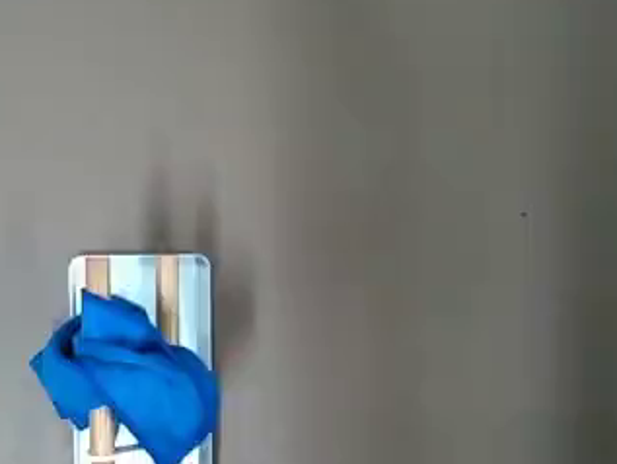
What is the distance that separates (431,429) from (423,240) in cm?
14.7

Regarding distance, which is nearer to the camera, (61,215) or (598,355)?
(61,215)

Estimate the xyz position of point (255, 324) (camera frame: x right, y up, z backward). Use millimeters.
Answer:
(-41, -72, -579)

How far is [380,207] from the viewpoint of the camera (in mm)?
594

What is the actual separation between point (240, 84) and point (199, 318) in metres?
0.18

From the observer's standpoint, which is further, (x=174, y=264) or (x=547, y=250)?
(x=547, y=250)

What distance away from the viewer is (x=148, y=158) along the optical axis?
572 mm

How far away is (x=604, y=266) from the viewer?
0.61m

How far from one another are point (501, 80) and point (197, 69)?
0.23m

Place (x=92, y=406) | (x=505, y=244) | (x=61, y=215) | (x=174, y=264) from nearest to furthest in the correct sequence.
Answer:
(x=92, y=406)
(x=174, y=264)
(x=61, y=215)
(x=505, y=244)

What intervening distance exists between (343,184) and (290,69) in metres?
0.09

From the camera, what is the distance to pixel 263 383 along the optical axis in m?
0.58

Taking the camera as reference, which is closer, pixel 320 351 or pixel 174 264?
pixel 174 264

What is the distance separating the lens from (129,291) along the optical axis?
562mm

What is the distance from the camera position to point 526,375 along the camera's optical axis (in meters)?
0.60

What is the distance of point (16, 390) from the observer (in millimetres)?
552

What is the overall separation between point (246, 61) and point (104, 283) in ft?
0.74

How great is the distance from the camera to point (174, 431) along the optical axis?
433 millimetres

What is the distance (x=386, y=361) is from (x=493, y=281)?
10.2 cm

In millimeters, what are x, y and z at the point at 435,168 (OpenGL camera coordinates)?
(94, 46, -600)

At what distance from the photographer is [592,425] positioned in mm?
610

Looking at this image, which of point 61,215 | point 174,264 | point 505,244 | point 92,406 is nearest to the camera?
point 92,406

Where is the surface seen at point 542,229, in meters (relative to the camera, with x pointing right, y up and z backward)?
(0.177, 0.000, -0.609)
